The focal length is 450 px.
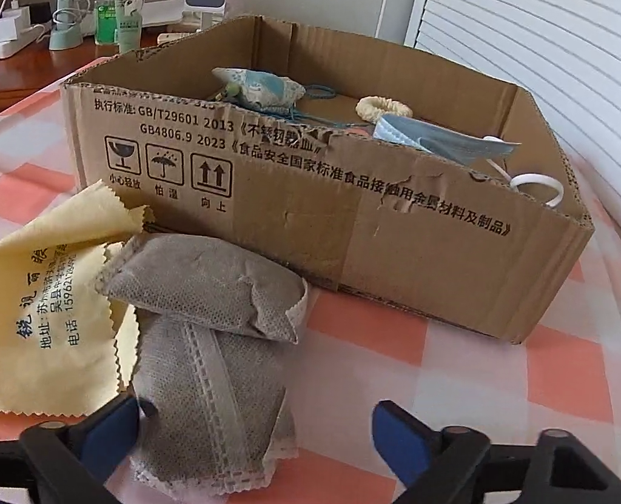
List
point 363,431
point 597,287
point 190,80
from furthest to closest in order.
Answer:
point 190,80 > point 597,287 > point 363,431

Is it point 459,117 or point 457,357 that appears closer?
point 457,357

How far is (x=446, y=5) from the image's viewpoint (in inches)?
29.31

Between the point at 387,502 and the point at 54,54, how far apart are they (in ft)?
2.58

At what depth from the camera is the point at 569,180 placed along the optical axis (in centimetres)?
20.1

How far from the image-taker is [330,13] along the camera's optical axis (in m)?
0.89

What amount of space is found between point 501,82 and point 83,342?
1.233 ft

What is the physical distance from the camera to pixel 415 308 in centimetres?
21.1

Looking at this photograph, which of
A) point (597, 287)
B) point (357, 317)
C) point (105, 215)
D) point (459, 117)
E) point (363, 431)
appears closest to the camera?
point (363, 431)

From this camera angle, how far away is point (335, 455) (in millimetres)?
157

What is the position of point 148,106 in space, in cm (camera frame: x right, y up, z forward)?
(-6.9, 6.6, 18.4)

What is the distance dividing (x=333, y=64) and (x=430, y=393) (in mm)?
312

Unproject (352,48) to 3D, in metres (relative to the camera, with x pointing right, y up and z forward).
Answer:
(0.042, 0.184, 0.378)

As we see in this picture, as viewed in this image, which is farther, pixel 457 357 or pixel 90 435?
pixel 457 357

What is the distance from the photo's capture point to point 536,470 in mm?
70

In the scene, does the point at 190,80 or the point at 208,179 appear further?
the point at 190,80

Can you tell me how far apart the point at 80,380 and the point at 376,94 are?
0.34m

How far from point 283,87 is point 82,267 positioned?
200 mm

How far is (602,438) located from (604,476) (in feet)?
0.49

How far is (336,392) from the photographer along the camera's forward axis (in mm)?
179

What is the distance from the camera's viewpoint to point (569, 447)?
7.6 cm

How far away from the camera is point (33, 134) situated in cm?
30.0

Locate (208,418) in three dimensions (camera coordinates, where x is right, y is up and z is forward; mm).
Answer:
(-33, -54, 137)
